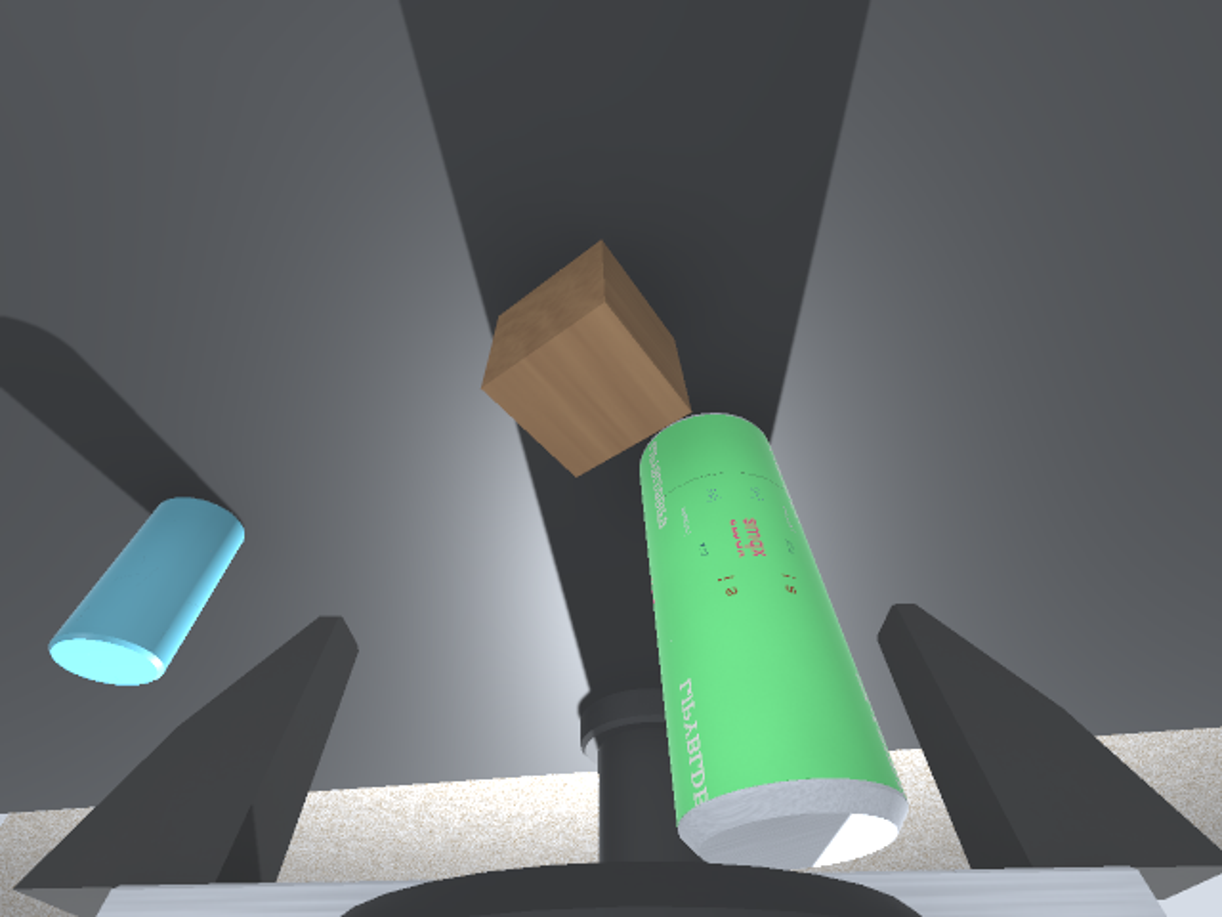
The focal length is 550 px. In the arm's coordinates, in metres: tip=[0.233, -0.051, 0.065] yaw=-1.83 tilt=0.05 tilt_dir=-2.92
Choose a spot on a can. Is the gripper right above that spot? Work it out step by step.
Can: at (755, 663)
Spot straight below the gripper: (607, 423)
Gap right in the picture ≈ 0.033 m
Gap up in the picture ≈ -0.026 m
Picture right, in the arm's axes = (cos(yaw), sin(yaw)) = (cos(-1.83), sin(-1.83)) = (-0.256, -0.967)
Picture up, in the arm's axes = (-sin(yaw), cos(yaw)) = (0.967, -0.256)
Move = gap right × picture right + gap up × picture up = 0.033 × (-0.256, -0.967) + (-0.026) × (0.967, -0.256) = (-0.034, -0.025) m
Target = tip + move = (0.233, -0.051) + (-0.034, -0.025) = (0.199, -0.076) m
Distance to move = √((-0.034)² + (-0.025)²) = 0.042 m
Lined up (within 0.02 m)? 0.042 ≥ 0.02, so no
